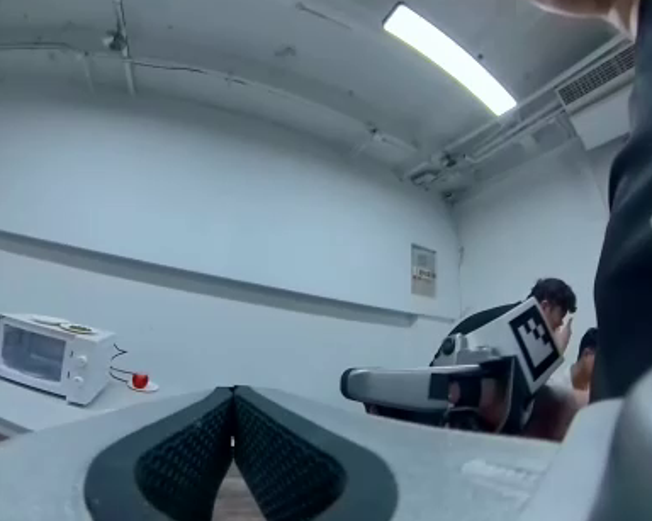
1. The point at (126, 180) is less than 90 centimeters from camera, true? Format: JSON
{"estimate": false}
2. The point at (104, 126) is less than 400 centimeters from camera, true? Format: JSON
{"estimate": true}
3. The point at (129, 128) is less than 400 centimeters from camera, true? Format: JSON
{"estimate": true}
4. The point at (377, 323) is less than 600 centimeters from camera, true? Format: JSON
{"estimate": true}
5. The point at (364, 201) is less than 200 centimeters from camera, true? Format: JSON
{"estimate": false}
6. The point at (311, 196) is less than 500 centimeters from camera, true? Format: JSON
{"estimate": true}
